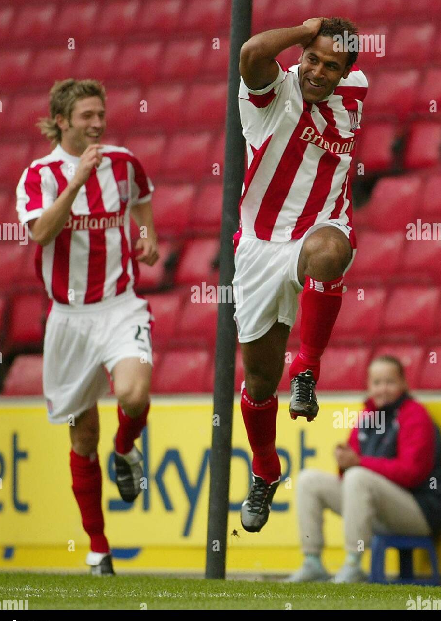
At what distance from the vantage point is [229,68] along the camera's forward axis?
33.5 feet

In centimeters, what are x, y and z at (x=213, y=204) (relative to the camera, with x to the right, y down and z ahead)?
(-5, -77, 1805)

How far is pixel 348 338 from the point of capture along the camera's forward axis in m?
15.7

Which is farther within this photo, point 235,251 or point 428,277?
point 428,277

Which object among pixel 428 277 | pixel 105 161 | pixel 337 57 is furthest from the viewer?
pixel 428 277

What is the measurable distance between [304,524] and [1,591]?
3059 millimetres

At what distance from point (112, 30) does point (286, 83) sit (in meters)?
12.9

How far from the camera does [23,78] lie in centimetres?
2133

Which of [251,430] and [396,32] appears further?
[396,32]

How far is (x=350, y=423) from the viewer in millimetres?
11929

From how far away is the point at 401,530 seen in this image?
11.5m

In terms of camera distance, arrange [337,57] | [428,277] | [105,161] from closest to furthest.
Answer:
[337,57], [105,161], [428,277]

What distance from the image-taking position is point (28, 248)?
62.1 feet

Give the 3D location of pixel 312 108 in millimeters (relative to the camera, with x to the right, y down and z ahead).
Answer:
(324, -709, 8714)

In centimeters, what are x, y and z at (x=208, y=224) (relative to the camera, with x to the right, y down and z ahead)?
(-9, -62, 1794)

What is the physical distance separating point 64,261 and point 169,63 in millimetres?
9704

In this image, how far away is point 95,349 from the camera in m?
10.9

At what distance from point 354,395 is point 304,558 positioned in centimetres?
82

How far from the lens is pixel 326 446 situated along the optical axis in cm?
1209

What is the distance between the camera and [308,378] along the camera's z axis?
8.44m

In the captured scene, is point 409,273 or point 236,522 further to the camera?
point 409,273

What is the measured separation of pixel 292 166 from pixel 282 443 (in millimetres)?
3449

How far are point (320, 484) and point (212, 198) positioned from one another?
6637 mm
